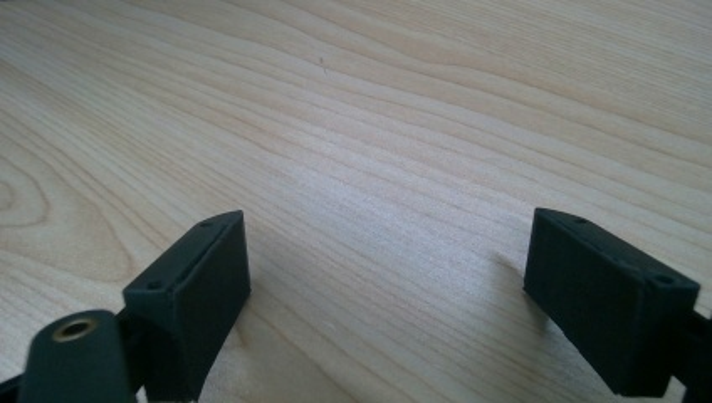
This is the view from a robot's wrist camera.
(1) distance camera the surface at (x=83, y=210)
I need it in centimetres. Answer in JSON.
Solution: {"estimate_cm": 11.3}
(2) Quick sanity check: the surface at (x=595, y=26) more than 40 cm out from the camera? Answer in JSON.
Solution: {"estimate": false}
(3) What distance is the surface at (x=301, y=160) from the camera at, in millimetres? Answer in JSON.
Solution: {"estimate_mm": 122}
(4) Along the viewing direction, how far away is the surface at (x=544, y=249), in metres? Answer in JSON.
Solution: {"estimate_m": 0.080}
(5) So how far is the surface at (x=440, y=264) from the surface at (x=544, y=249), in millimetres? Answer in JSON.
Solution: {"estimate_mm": 30}
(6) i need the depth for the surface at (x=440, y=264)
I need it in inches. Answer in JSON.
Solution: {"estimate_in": 4.0}
